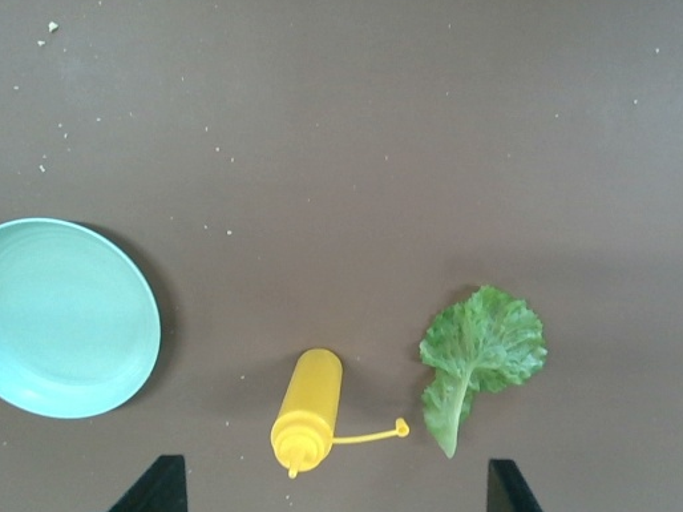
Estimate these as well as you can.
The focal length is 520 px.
Q1. Would a hand coming straight in from the right edge of the frame pass the yellow squeeze bottle @ (302, 430)'s horizontal position before reaching the green lettuce leaf's?
A1. no

Q2. If a robot sorting these two by position mixed up its rule and ordered them left-to-right instead of right-to-left, which comes first, the yellow squeeze bottle @ (302, 430) or the green lettuce leaf?
A2. the yellow squeeze bottle

